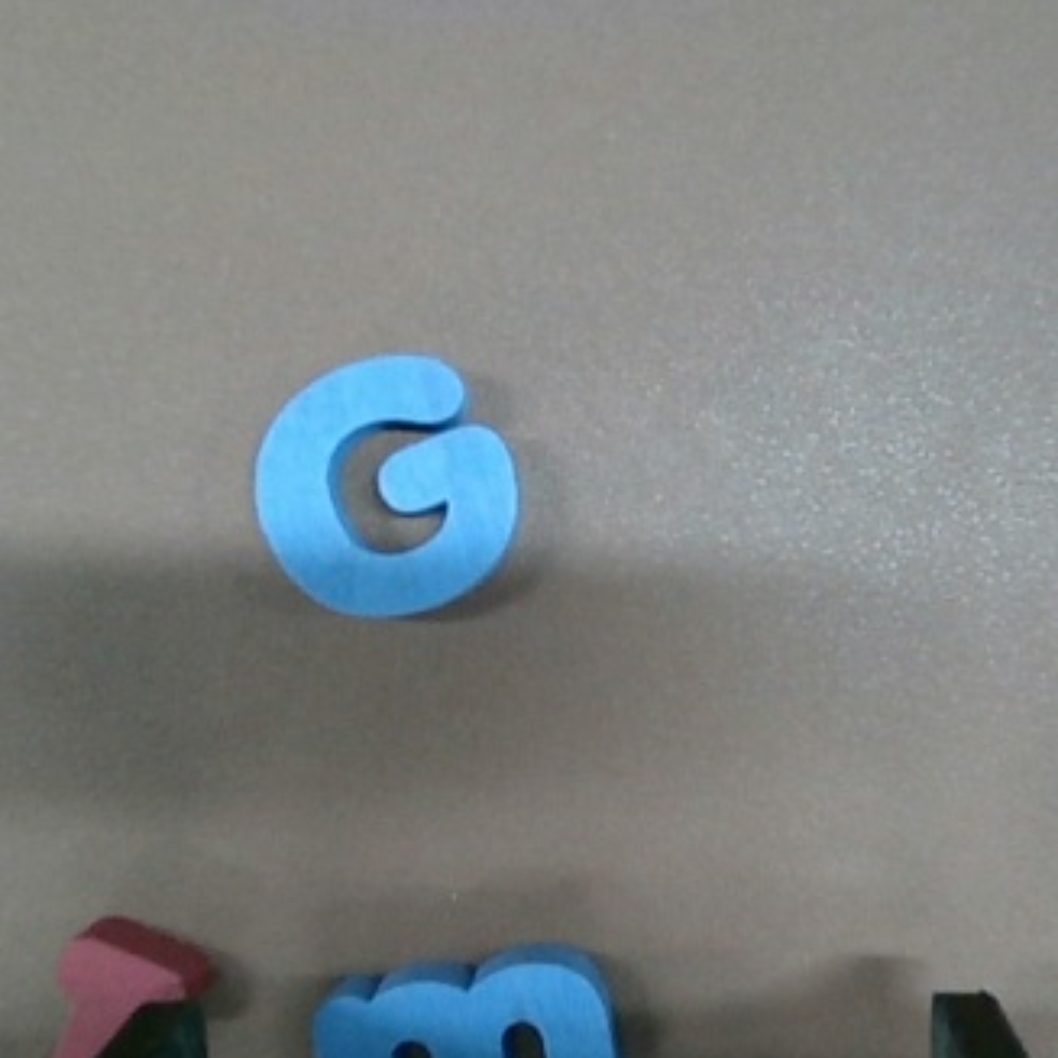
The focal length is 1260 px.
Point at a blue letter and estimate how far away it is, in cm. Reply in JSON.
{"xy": [457, 477], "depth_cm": 15.2}
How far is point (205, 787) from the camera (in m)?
0.159
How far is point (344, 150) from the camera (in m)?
0.160
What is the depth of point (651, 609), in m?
0.160
